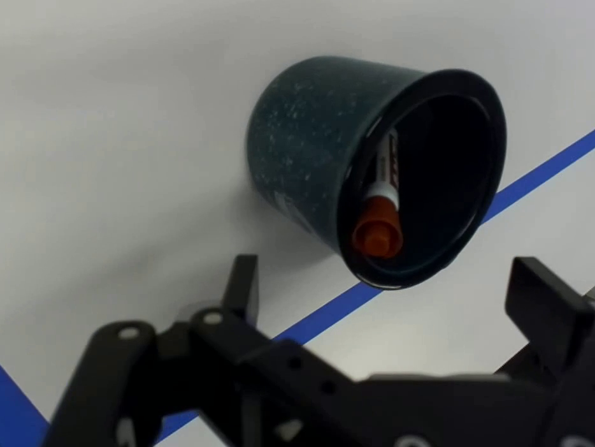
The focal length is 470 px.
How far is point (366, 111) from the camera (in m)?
0.183
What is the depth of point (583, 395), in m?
0.082
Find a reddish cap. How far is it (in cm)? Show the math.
Position in the image: (376, 234)
Opposite edges: (370, 256), (391, 202)
Apparent size = √((391 - 370)² + (256 - 202)²) = 58 px
Physical size ≈ 2.4 cm
Distance from the camera = focal length · physical size / apparent size = 470 · 2.4 / 58 = 19.4 cm
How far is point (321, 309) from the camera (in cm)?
32.9
